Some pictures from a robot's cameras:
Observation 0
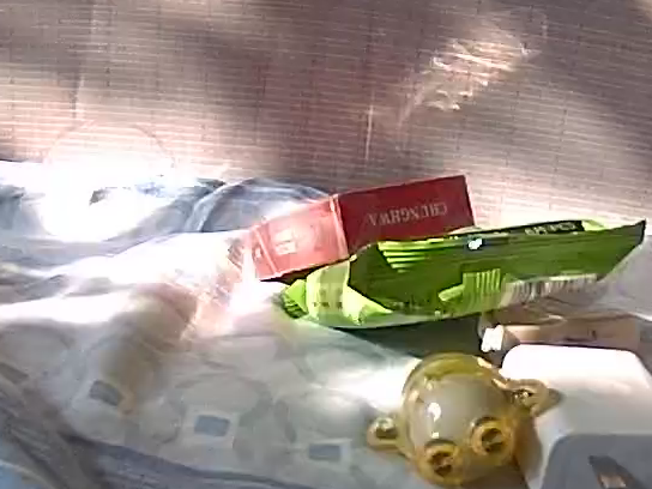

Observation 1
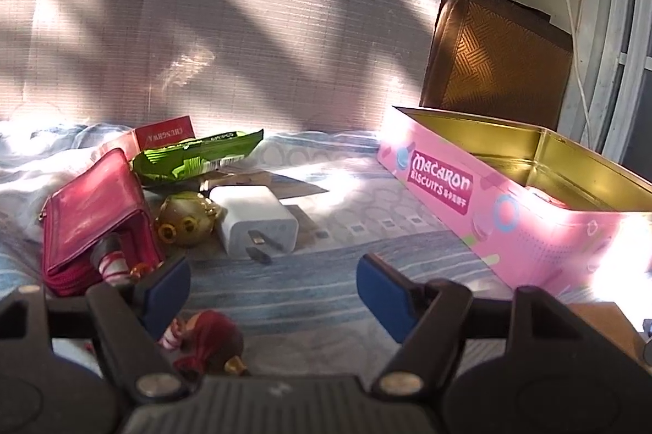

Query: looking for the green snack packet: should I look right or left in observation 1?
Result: left
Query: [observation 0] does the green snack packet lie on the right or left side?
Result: right
